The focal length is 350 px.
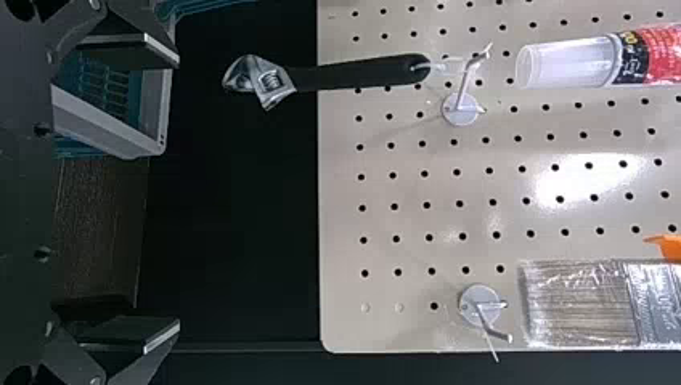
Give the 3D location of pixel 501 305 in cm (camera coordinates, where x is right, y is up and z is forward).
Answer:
(14.1, -10.4, 31.3)

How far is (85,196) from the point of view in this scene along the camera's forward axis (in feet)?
1.230

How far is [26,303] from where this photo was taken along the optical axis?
7.1cm

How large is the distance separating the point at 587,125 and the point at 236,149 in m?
0.378

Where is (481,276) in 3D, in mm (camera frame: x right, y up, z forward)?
(126, -80, 324)

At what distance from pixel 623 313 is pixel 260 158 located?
359mm

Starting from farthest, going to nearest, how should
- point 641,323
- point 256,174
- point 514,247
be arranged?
point 256,174 → point 514,247 → point 641,323

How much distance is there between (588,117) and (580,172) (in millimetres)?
56

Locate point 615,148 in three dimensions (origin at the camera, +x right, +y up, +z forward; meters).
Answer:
(0.258, 0.041, 0.330)

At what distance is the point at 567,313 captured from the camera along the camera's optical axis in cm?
21.7

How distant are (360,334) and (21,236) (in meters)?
0.296

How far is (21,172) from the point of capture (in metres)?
0.070

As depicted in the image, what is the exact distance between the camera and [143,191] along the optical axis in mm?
439

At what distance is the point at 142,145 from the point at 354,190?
18.9cm

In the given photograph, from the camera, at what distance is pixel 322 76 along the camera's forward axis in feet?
0.962

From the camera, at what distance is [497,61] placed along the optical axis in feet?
1.173

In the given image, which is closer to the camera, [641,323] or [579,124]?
[641,323]

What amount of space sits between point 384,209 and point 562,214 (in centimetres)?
16.6

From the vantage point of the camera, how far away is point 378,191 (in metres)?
0.349

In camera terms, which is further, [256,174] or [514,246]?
[256,174]

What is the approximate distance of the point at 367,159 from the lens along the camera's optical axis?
35.6cm

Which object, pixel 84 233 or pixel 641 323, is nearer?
pixel 641 323

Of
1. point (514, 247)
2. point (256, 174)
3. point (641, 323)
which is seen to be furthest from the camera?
point (256, 174)
